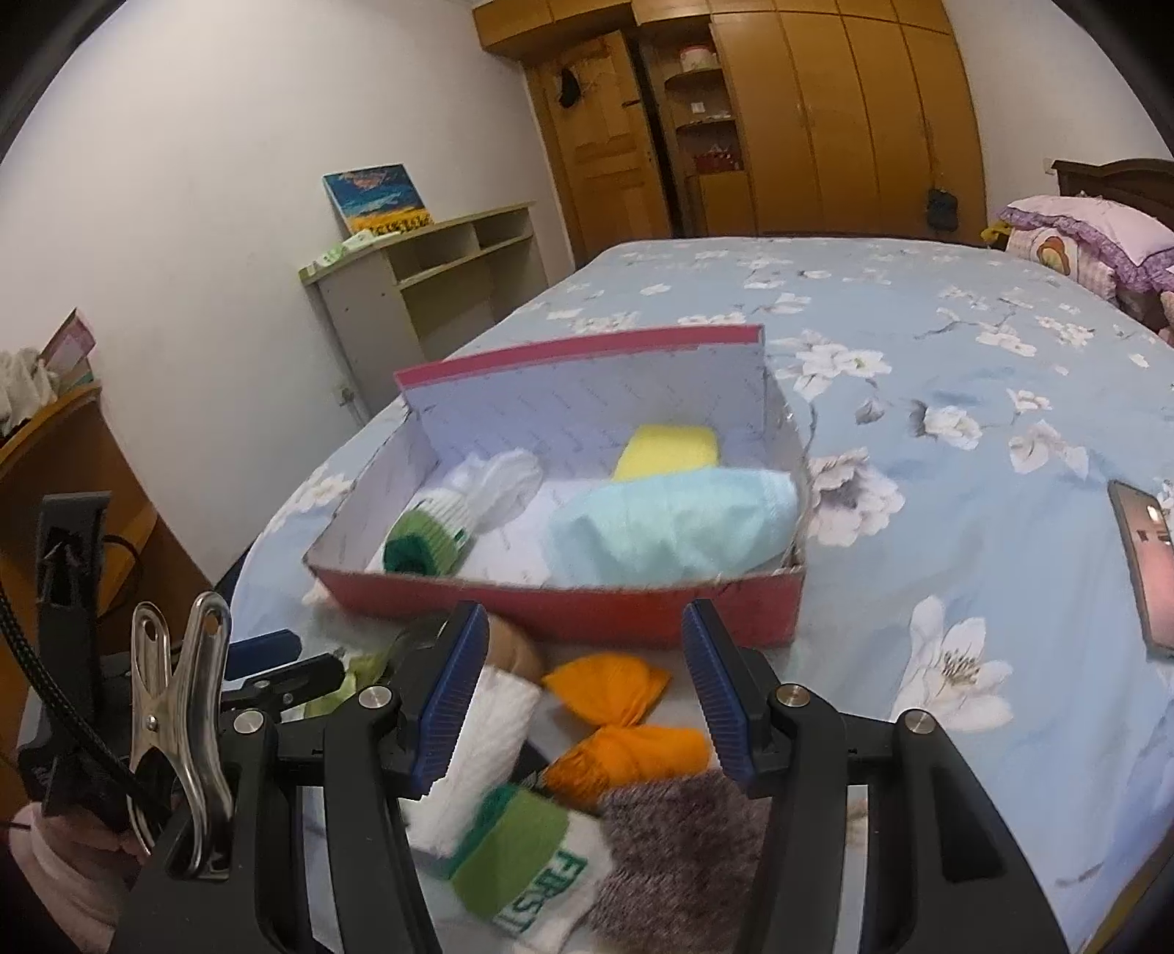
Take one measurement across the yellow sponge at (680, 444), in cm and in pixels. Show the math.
Actual size ≈ 6.2 cm
Edge pixels: (622, 455), (716, 439)
Size in the image = √((716 − 622)² + (455 − 439)²) = 95 px
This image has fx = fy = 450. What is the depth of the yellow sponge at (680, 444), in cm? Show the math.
Distance from the camera = focal length × actual size ÷ size in the image = 450 × 6.2 ÷ 95 = 29.4 cm
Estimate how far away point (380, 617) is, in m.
0.253
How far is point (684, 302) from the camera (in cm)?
61.3
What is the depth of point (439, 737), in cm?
7.5
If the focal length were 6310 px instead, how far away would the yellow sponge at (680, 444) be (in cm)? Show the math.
Distance from the camera = focal length × actual size ÷ size in the image = 6310 × 6.2 ÷ 95 = 411.8 cm
